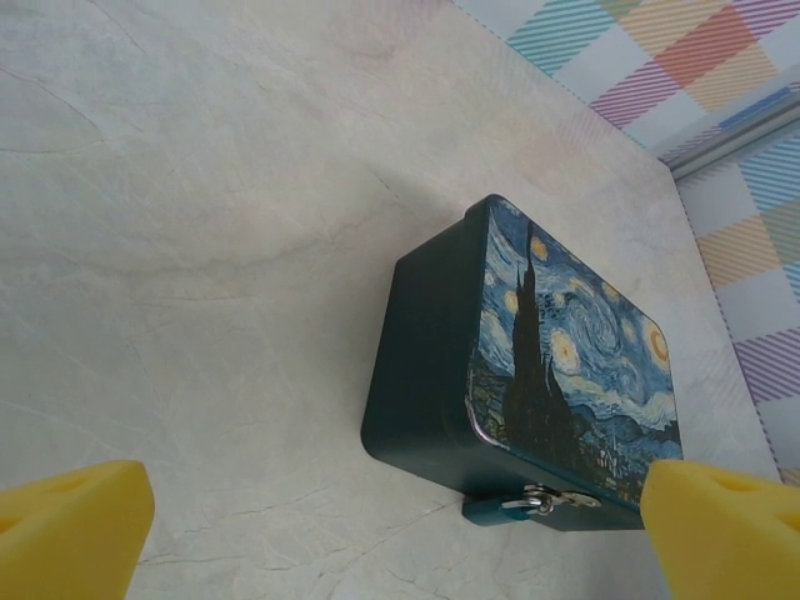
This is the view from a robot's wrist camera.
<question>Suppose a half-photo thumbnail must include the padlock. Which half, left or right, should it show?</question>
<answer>right</answer>
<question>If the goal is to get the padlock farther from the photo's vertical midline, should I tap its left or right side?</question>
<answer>left</answer>
